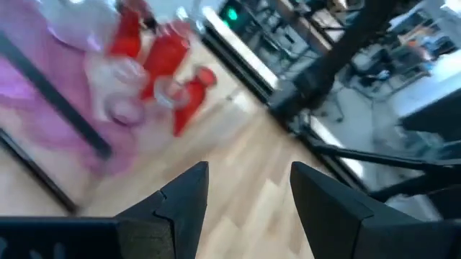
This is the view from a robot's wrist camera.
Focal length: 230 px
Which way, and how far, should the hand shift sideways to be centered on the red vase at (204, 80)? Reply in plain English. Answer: It's 4.8 centimeters to the left.
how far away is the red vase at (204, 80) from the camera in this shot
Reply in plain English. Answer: The red vase at (204, 80) sits about 31.5 centimeters away.
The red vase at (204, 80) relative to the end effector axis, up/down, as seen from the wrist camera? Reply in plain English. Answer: Shift 1.3 centimeters up to line up.
